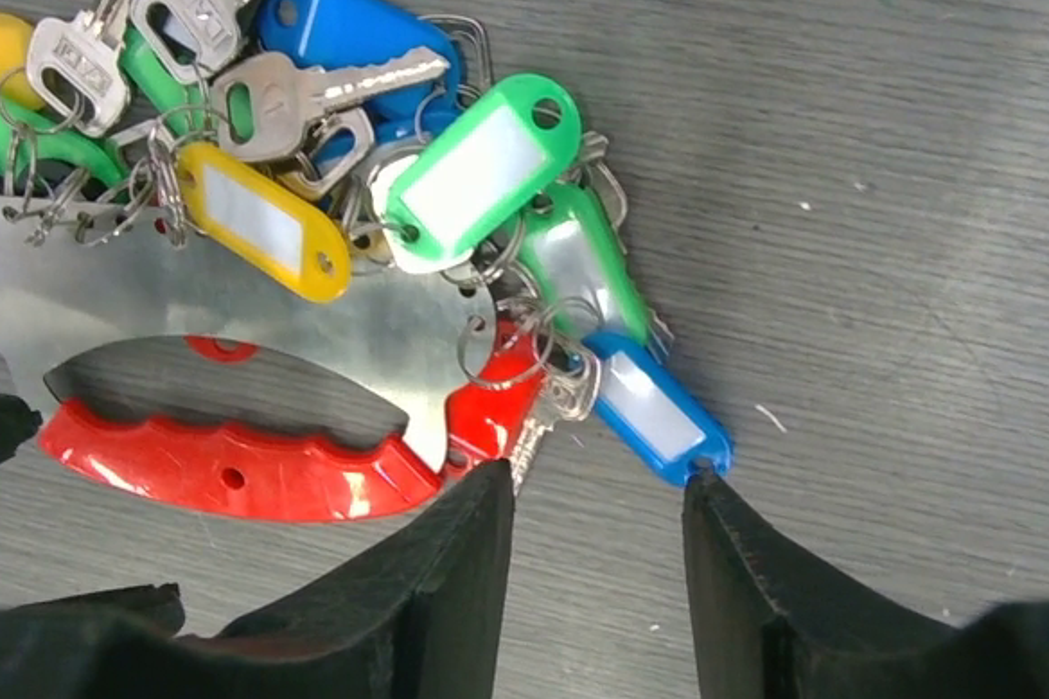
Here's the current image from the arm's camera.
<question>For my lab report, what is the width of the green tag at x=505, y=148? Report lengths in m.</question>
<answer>The green tag at x=505, y=148 is approximately 0.021 m in width.</answer>
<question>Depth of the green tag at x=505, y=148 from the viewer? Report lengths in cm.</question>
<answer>The green tag at x=505, y=148 sits 16.2 cm from the camera.</answer>
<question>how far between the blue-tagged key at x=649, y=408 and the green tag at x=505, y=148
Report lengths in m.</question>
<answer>The distance separating the blue-tagged key at x=649, y=408 and the green tag at x=505, y=148 is roughly 0.067 m.</answer>
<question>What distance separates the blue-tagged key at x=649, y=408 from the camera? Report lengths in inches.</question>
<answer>The distance from the camera to the blue-tagged key at x=649, y=408 is 7.3 in.</answer>
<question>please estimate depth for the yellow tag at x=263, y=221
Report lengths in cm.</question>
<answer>Looking through the camera, the yellow tag at x=263, y=221 is about 16.3 cm away.</answer>
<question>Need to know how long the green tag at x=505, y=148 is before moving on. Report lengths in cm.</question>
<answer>In real life, the green tag at x=505, y=148 is about 5.1 cm long.</answer>
